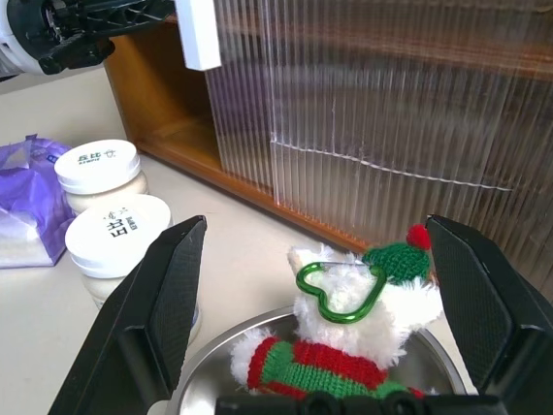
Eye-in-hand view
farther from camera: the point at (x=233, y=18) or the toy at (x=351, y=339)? The point at (x=233, y=18) lies farther out.
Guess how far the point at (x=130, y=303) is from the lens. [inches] I'd say 2.8 in.
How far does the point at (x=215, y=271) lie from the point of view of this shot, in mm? It's about 295 mm away.
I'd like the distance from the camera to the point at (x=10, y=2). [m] Approximately 0.267 m.
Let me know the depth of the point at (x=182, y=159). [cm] The point at (x=182, y=159) sits about 39.7 cm away.
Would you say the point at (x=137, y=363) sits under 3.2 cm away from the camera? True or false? false
